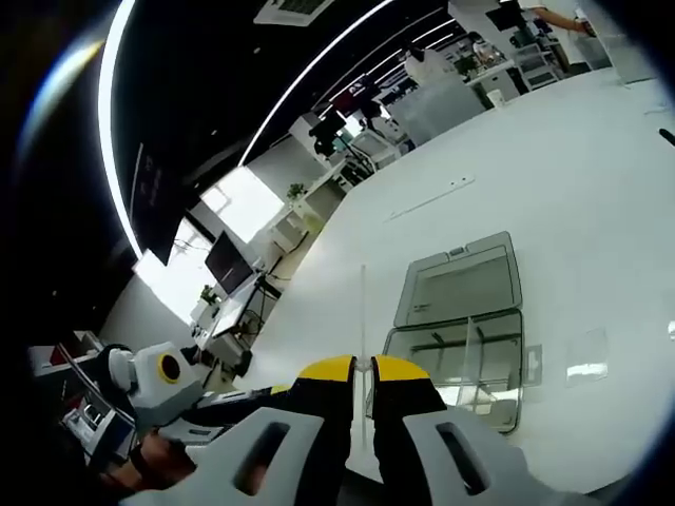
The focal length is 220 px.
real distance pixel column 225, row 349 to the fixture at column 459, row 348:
2544 mm
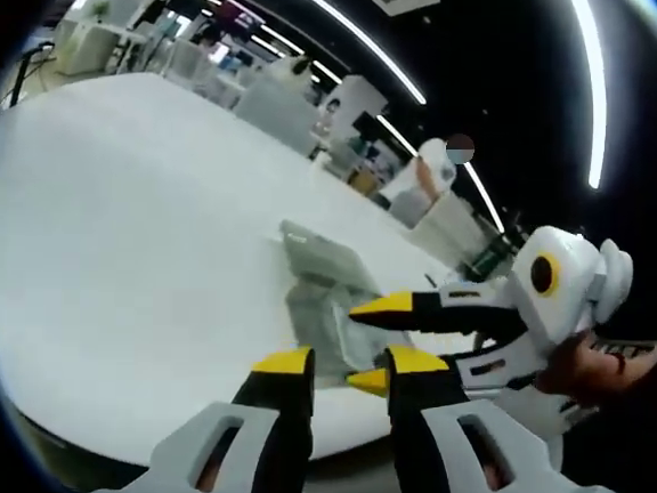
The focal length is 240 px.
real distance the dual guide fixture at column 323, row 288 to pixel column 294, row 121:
1167 mm
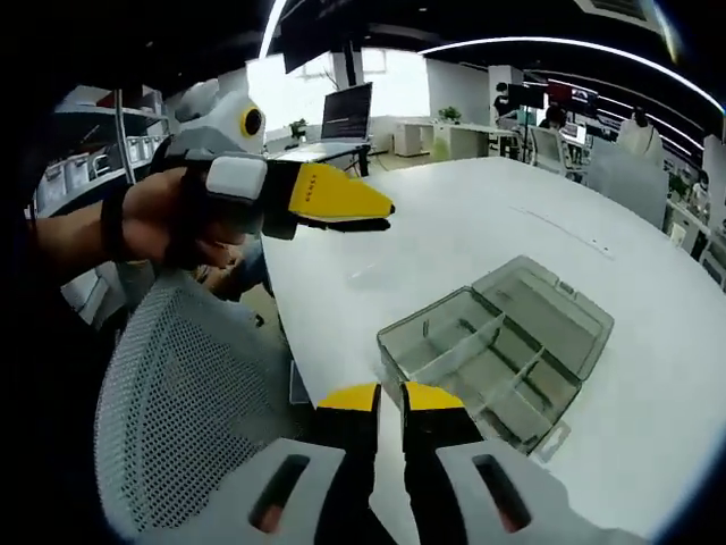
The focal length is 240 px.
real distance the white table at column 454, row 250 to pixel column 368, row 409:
343 mm
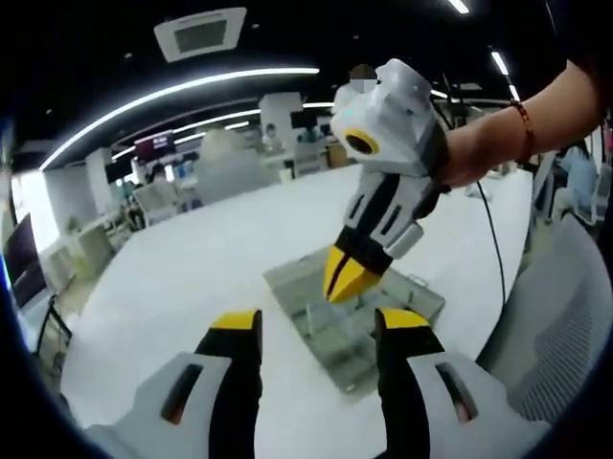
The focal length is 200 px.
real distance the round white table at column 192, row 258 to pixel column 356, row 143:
543 mm
